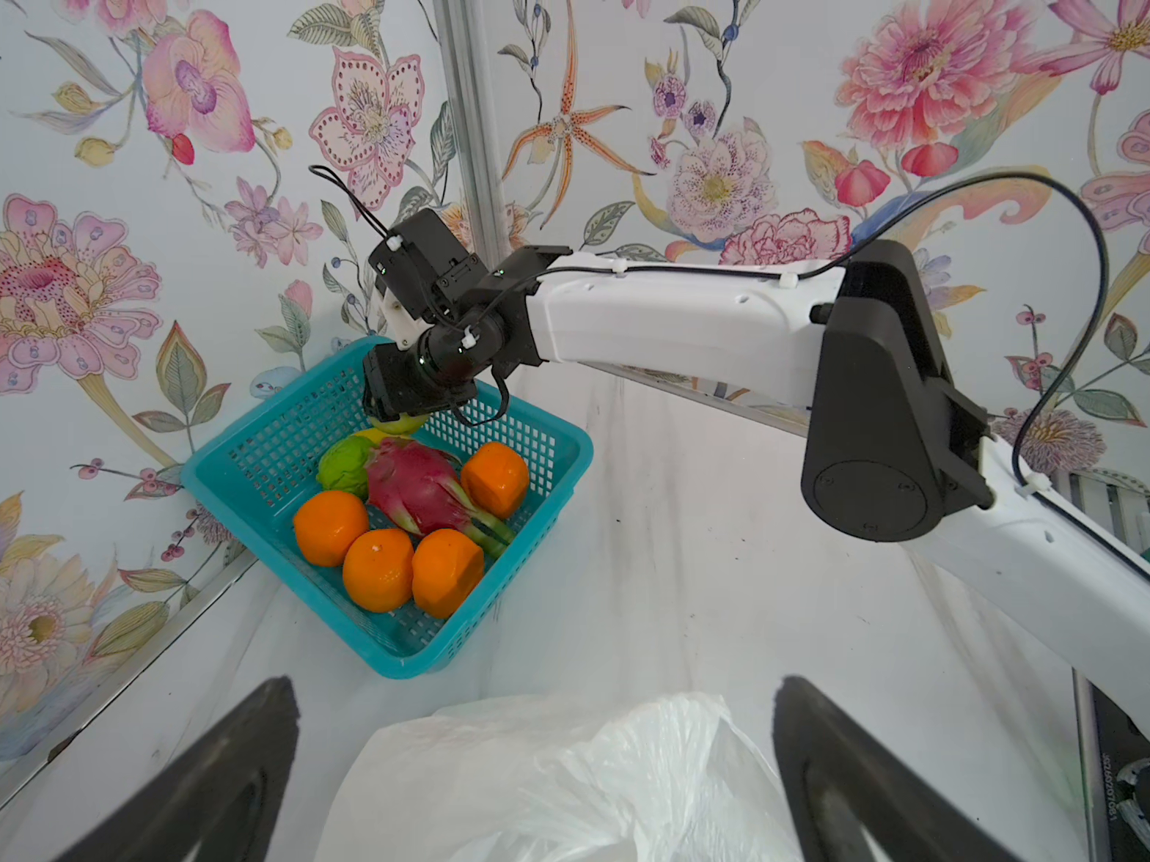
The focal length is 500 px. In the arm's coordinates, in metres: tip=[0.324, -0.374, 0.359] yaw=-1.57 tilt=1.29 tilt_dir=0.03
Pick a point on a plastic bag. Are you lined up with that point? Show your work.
Plastic bag: pixel (562, 792)
Spot straight below the gripper: (563, 835)
Offset right in the picture ≈ 0.001 m
Offset up in the picture ≈ 0.009 m
Picture right, in the arm's axes = (cos(yaw), sin(yaw)) = (cos(-1.57), sin(-1.57)) = (0.001, -1.000)
Picture up, in the arm's axes = (-sin(yaw), cos(yaw)) = (1.000, 0.001)
Move = offset right * picture right + offset up * picture up = 0.001 * (0.001, -1.000) + 0.009 * (1.000, 0.001) = (0.009, -0.001) m
Goal = tip + move = (0.324, -0.374) + (0.009, -0.001) = (0.333, -0.375) m
Length of the move = sqrt(0.009^2 + (-0.001)^2) = 0.009 m
Lined up (within 0.02 m)? 0.009 < 0.02, so yes
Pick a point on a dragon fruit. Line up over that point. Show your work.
Dragon fruit: pixel (418, 488)
Spot straight below the gripper: (563, 835)
Offset right in the picture ≈ -0.136 m
Offset up in the picture ≈ 0.284 m
Picture right, in the arm's axes = (cos(yaw), sin(yaw)) = (cos(-1.57), sin(-1.57)) = (0.001, -1.000)
Picture up, in the arm's axes = (-sin(yaw), cos(yaw)) = (1.000, 0.001)
Move = offset right * picture right + offset up * picture up = -0.136 * (0.001, -1.000) + 0.284 * (1.000, 0.001) = (0.284, 0.136) m
Goal = tip + move = (0.324, -0.374) + (0.284, 0.136) = (0.608, -0.238) m
Length of the move = sqrt(0.284^2 + 0.136^2) = 0.315 m
Lined up already (within 0.02 m)? 0.315 >= 0.02, so no
